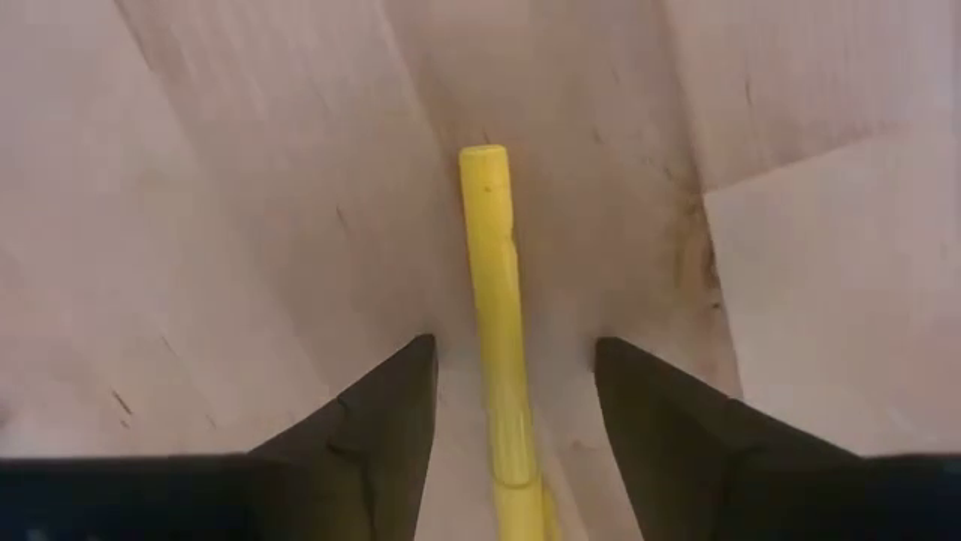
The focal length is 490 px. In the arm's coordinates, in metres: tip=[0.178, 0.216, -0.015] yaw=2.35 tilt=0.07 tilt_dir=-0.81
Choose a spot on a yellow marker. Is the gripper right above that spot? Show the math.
Yellow marker: pixel (497, 361)
Where the gripper would land: (523, 356)
Offset right in the picture ~ -0.006 m
Offset up in the picture ~ 0.001 m
Picture right, in the arm's axes = (cos(yaw), sin(yaw)) = (cos(2.35), sin(2.35)) = (-0.703, 0.711)
Picture up, in the arm's axes = (-sin(yaw), cos(yaw)) = (-0.711, -0.703)
Move = offset right * picture right + offset up * picture up = -0.006 * (-0.703, 0.711) + 0.001 * (-0.711, -0.703) = (0.004, -0.005) m
Target = tip + move = (0.178, 0.216) + (0.004, -0.005) = (0.182, 0.211) m
Length of the move = sqrt(0.004**2 + (-0.005)**2) = 0.006 m
Lined up (within 0.02 m)? 0.006 < 0.02, so yes
